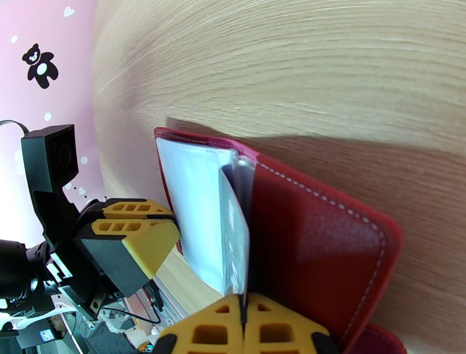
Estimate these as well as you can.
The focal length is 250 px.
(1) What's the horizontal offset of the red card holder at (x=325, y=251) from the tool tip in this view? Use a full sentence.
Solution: In the left-right direction, the red card holder is displaced from the claw by 25 millimetres to the right.
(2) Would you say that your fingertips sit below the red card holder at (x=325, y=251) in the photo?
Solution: Yes.
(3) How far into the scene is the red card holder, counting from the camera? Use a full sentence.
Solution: The distance between the lens and the red card holder is 74 millimetres.
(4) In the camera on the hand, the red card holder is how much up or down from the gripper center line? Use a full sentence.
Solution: According to the wrist camera, the red card holder sits relative to the claw's center line at 31 millimetres up.
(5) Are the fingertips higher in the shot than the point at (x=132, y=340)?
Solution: Yes.
